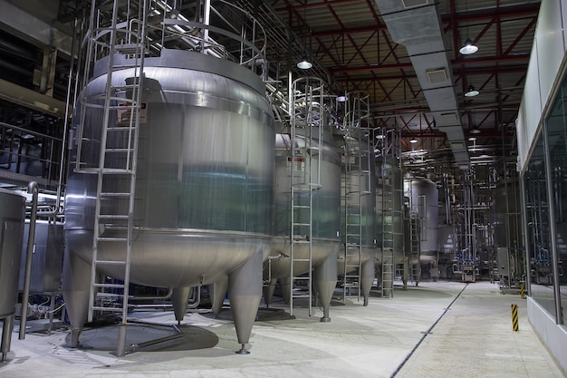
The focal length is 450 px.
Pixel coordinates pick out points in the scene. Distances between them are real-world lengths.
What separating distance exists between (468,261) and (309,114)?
20.9m

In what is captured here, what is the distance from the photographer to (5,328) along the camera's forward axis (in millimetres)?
6176

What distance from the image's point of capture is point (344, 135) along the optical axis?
1290 cm

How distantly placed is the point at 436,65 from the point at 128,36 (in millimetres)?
8143

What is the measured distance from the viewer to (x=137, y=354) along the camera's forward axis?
6.70m

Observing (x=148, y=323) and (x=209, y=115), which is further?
(x=148, y=323)

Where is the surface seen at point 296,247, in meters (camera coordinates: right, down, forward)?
(0.29, 1.32, 10.16)

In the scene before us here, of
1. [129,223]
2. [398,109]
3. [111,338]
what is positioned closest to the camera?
[129,223]

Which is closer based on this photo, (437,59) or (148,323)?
(148,323)

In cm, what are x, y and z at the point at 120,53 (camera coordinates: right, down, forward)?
(-261, -216, 725)

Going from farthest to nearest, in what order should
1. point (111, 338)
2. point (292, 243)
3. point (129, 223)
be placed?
point (292, 243)
point (111, 338)
point (129, 223)

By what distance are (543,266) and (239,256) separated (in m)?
5.77

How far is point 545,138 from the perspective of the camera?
7.00 meters

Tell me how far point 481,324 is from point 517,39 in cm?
939

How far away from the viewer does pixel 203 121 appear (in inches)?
262

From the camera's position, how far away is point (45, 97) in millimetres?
9977

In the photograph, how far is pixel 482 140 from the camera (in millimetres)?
27469

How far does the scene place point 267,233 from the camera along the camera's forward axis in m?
7.57

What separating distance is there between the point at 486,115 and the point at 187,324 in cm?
2025

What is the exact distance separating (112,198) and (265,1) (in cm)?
882

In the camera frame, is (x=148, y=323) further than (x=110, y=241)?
Yes

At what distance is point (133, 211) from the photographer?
6.24 metres

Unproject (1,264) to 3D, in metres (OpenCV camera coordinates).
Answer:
(-3.73, 0.99, 6.00)
